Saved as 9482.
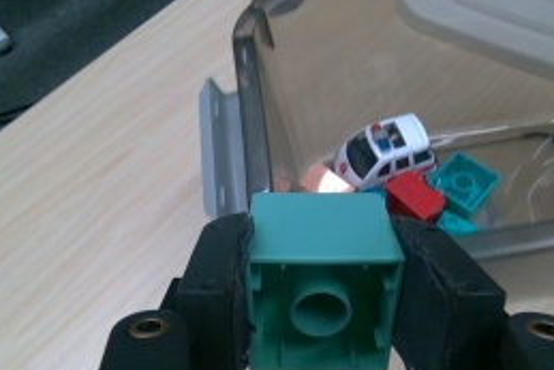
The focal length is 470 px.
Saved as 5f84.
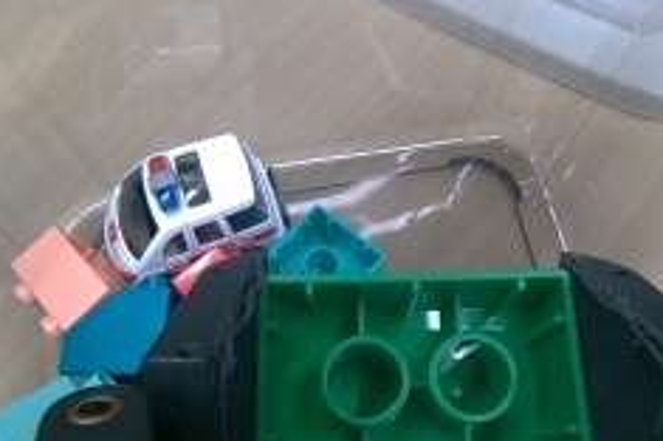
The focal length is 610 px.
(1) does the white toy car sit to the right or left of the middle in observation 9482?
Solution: Right
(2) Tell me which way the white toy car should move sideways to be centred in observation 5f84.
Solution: Right
